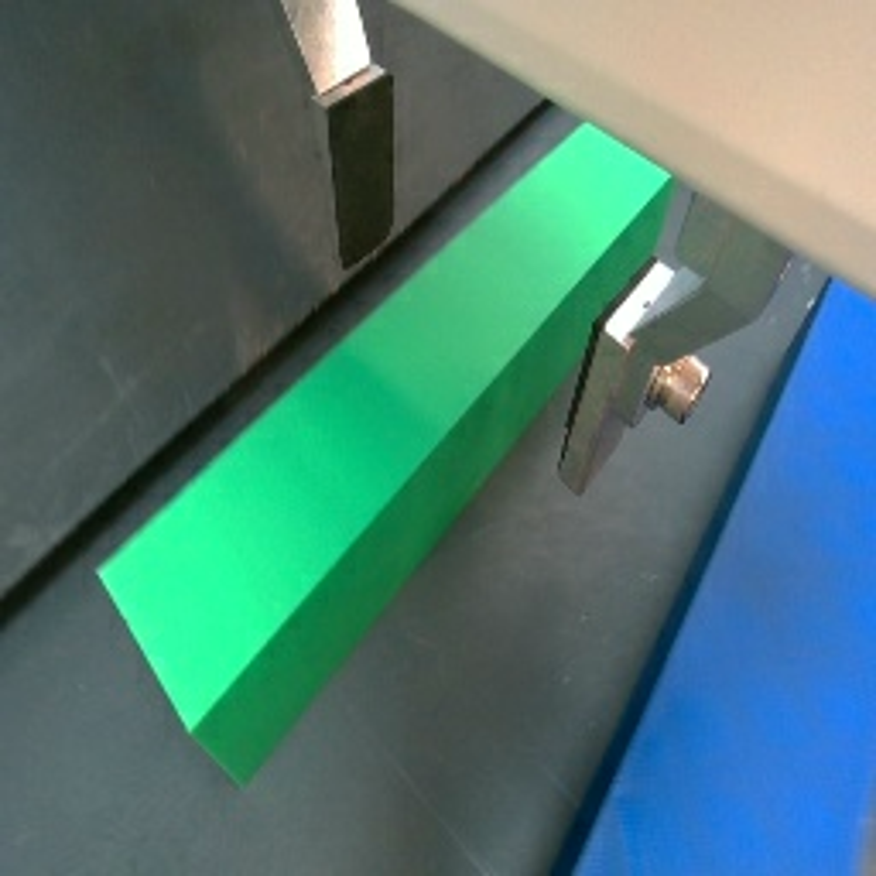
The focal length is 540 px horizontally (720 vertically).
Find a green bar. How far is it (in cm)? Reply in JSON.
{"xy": [261, 576], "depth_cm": 11.4}
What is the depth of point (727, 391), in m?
0.188
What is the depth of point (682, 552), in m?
0.159
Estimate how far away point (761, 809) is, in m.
0.093
